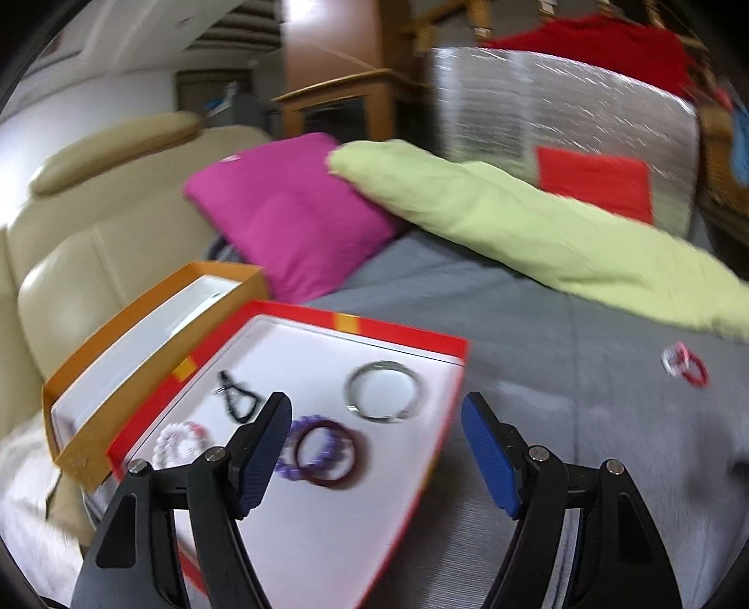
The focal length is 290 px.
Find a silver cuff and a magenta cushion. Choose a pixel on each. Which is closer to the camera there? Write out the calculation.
Silver cuff: pixel (384, 391), depth ≈ 24.0 cm
Magenta cushion: pixel (290, 211), depth ≈ 40.2 cm
Compare the depths: 24.0 < 40.2
Closer to the camera: silver cuff
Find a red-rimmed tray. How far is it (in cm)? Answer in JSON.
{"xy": [412, 340], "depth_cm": 26.7}
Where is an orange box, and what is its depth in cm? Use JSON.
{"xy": [141, 323], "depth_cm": 31.6}
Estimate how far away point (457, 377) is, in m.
0.243
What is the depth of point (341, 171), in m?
0.428
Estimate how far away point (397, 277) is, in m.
0.413
